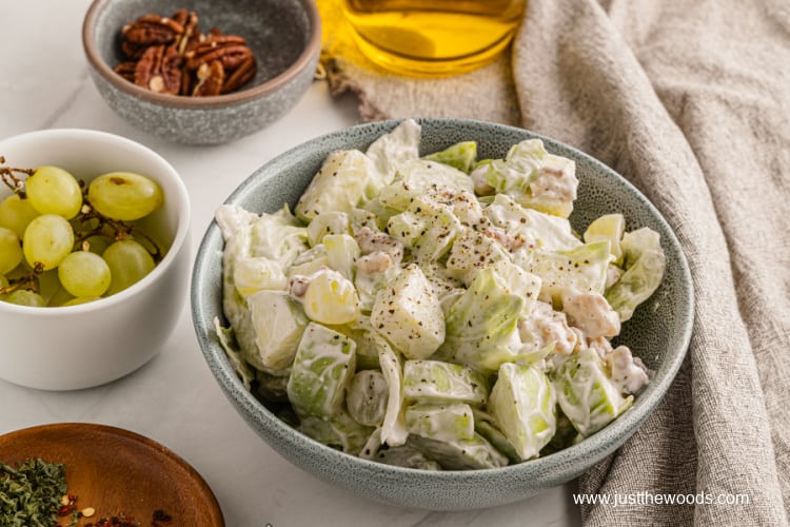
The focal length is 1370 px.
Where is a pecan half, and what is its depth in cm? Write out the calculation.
Pixel: (219, 54)
Edge pixels: (186, 59), (252, 53)
Size in the image = √((252 - 186)² + (59 - 53)²) = 66 px
Physical size ≈ 3.0 cm
Depth = focal length × physical size / size in the image = 1370 × 3.0 / 66 = 62.3 cm
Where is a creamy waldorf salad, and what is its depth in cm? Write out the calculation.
Pixel: (437, 304)
Edge pixels: (225, 291), (630, 316)
Size in the image = √((630 - 225)² + (316 - 291)²) = 406 px
Physical size ≈ 13.9 cm
Depth = focal length × physical size / size in the image = 1370 × 13.9 / 406 = 46.9 cm
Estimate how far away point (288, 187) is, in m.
0.53
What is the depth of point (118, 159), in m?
0.54
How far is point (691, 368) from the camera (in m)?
0.51
